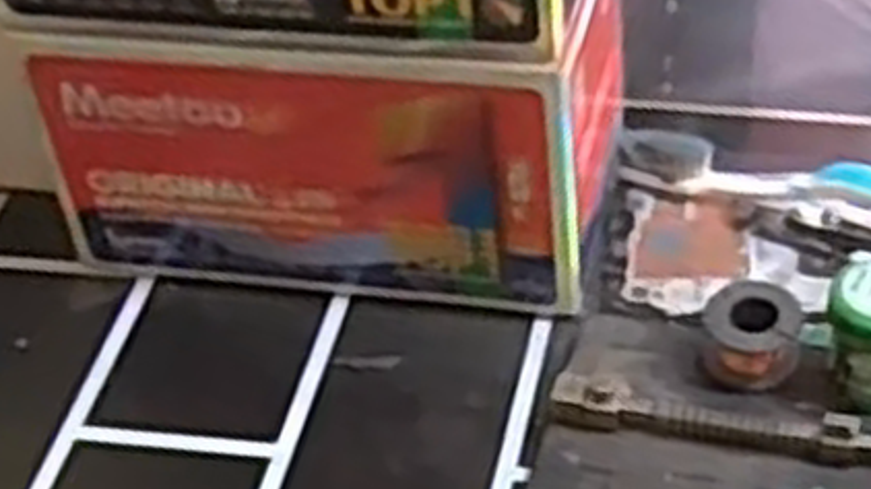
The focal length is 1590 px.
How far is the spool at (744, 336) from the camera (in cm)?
49.6
